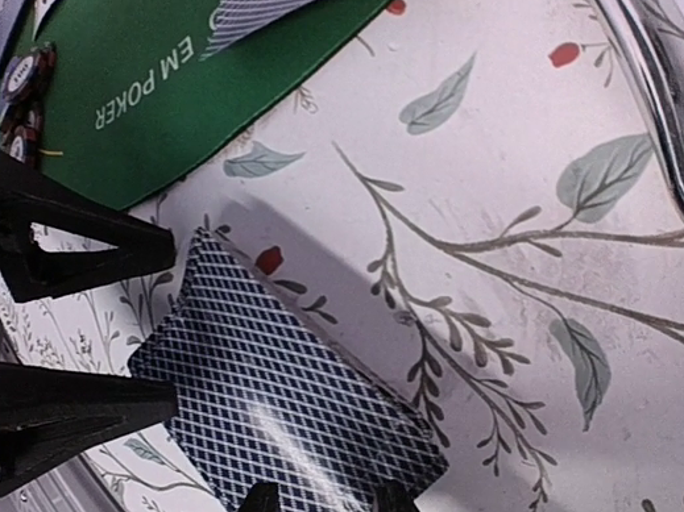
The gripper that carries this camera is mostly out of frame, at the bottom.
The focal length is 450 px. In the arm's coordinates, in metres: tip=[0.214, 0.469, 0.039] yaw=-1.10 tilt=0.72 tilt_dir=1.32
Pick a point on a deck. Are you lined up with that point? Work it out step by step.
Deck: at (278, 392)
Spot straight below the gripper: (348, 483)
Error right in the image ~ -0.021 m
Error up in the image ~ 0.020 m
Image right, in the arm's axes = (cos(yaw), sin(yaw)) = (cos(-1.10), sin(-1.10)) = (0.454, -0.891)
Image up, in the arm's axes = (-sin(yaw), cos(yaw)) = (0.891, 0.454)
Move = error right * image right + error up * image up = -0.021 * (0.454, -0.891) + 0.020 * (0.891, 0.454) = (0.008, 0.028) m
New position = tip + move = (0.214, 0.469) + (0.008, 0.028) = (0.222, 0.497) m
Distance to move = sqrt(0.008**2 + 0.028**2) = 0.029 m
Lined up (within 0.02 m)? 0.029 >= 0.02, so no
